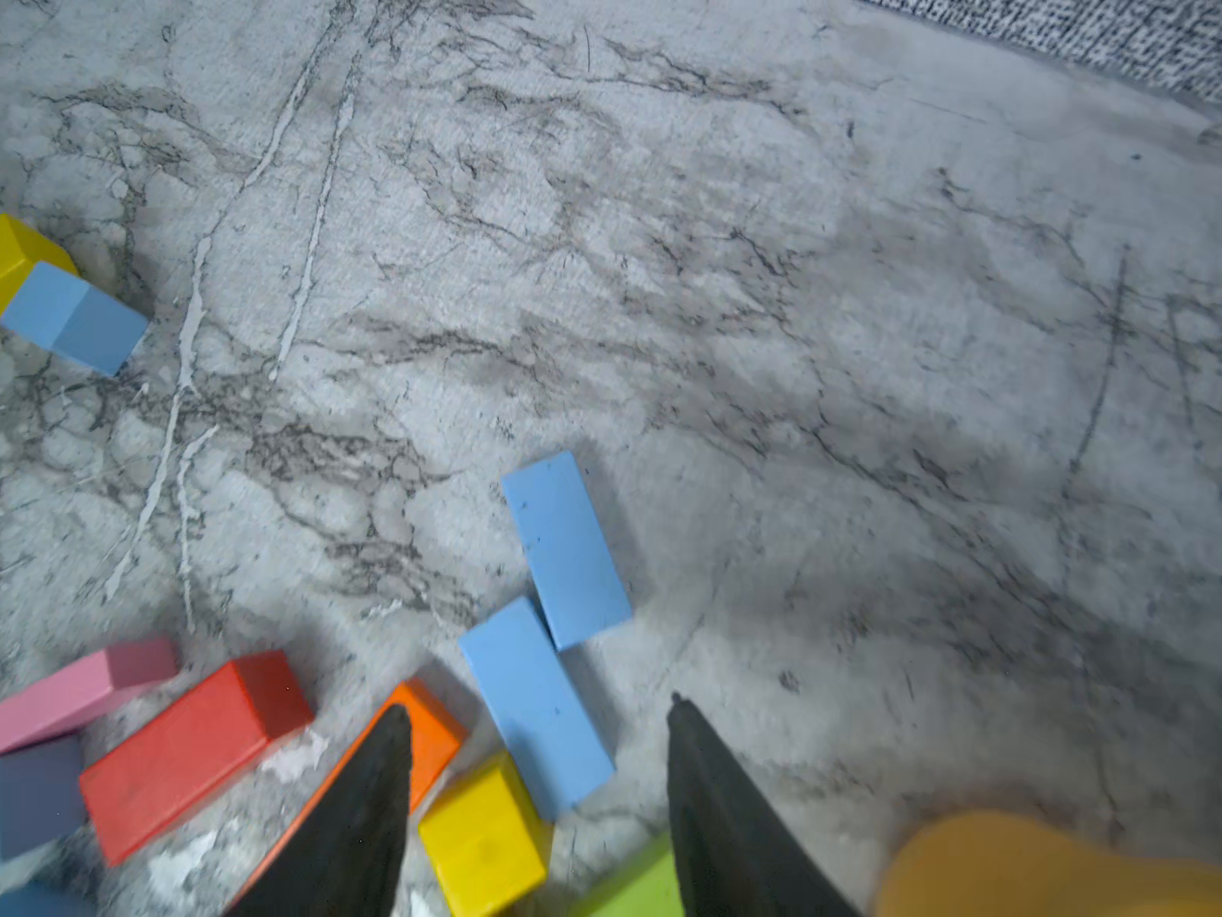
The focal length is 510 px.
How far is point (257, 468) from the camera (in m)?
0.220
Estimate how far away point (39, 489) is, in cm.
22.6
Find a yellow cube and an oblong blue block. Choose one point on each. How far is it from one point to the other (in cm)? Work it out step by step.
Yellow cube: at (484, 832), depth ~ 15.5 cm
Oblong blue block: at (551, 737), depth ~ 17.2 cm
Offset in the image plane ~ 2.7 cm
Depth offset = 17.2 - 15.5 = 1.7 cm
Total distance = sqrt(offset in the image plane**2 + depth offset**2) = sqrt(2.7**2 + 1.7**2) = 3.2 cm
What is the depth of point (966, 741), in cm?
17.3
